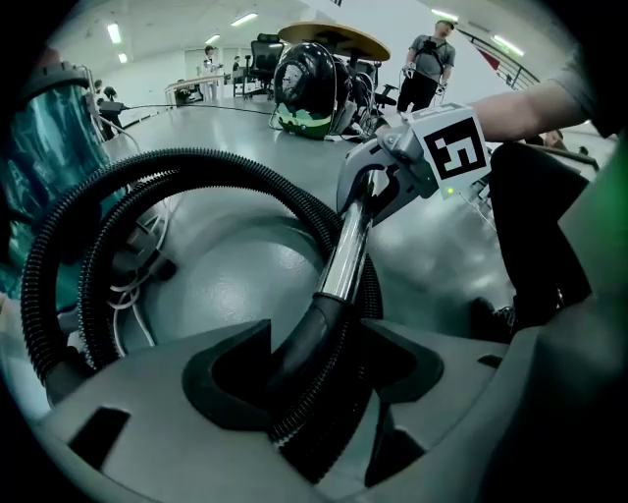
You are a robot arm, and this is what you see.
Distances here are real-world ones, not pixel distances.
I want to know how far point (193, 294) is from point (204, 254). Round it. 3in
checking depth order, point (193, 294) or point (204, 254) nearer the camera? point (193, 294)
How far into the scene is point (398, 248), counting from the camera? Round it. 13in
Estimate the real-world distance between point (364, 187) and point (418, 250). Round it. 10in
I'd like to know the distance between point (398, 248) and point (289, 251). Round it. 10in
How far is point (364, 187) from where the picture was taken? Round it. 8in
